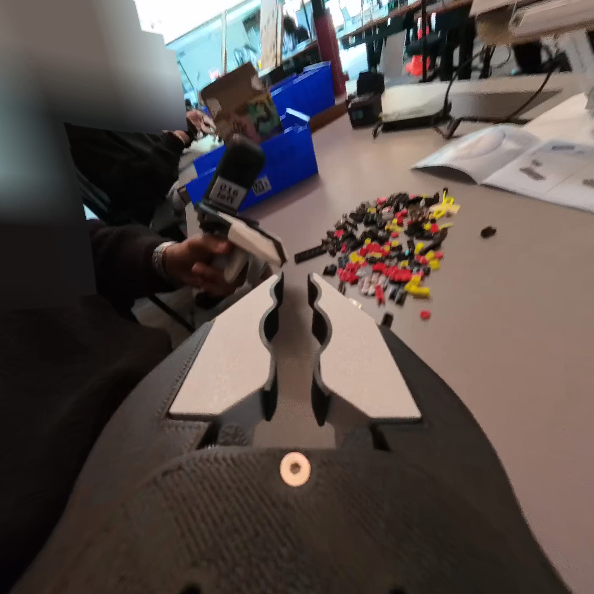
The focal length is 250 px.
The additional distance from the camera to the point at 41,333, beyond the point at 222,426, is 18.2 cm.
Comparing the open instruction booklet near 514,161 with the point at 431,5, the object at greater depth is the point at 431,5.
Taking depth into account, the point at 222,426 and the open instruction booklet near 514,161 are 45.8 cm apart.
